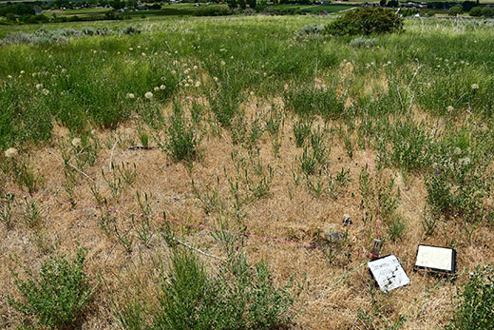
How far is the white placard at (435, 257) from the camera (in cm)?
198.4
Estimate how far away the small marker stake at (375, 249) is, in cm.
203.1
